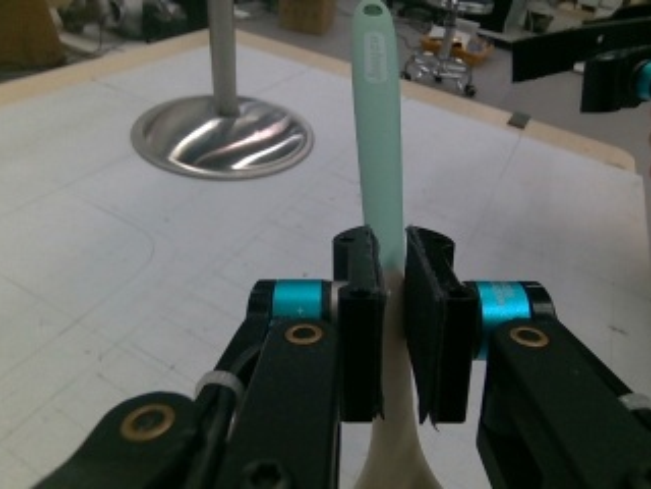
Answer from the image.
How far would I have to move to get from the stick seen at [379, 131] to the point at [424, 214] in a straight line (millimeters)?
213 mm
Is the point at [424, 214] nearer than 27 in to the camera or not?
Yes
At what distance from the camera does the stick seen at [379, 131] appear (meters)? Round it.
0.12 m
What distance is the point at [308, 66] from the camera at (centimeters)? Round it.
53 cm
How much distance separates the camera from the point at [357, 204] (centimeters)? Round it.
32 cm
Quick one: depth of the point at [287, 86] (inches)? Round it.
19 in
